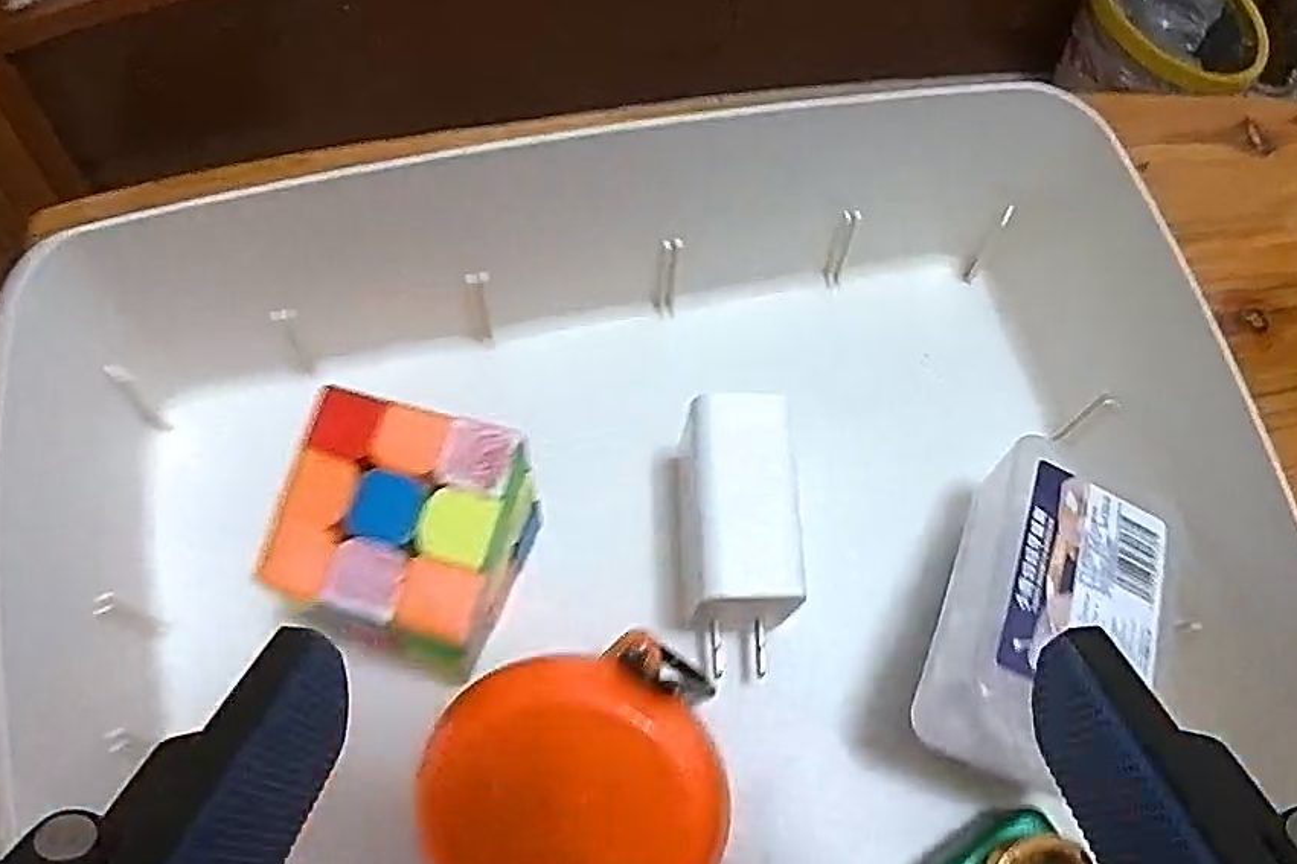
- If I'm looking into the lens and want the white power adapter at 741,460 moved next to the colour cube at 412,517, do I move it to my right or left?
= right
- Which horizontal direction in the camera image points from the white power adapter toward the colour cube at 412,517: left or right?
= left
